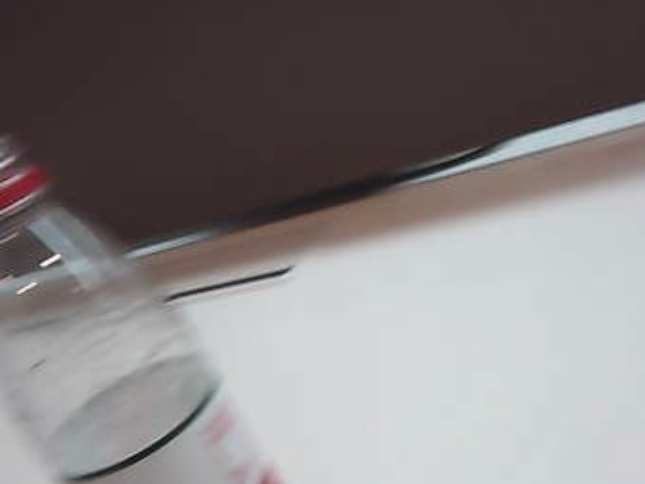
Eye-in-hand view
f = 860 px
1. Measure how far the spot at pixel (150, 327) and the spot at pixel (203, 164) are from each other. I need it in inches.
23.4 in
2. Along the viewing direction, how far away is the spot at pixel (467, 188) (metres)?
0.723 m
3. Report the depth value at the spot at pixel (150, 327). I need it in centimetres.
26.2 cm
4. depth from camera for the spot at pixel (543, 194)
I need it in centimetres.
64.6 cm
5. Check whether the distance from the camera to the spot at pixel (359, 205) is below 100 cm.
yes
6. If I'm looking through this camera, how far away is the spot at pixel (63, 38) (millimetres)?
818 mm
